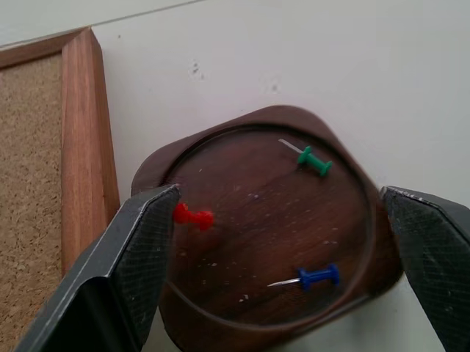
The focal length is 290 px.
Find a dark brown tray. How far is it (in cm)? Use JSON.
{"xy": [286, 219], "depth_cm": 11.7}
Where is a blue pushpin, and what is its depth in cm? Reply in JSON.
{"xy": [305, 278], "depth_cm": 10.2}
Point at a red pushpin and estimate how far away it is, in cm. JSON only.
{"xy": [181, 215], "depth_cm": 11.4}
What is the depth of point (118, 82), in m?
0.179
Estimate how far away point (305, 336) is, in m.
0.099
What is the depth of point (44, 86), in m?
0.164
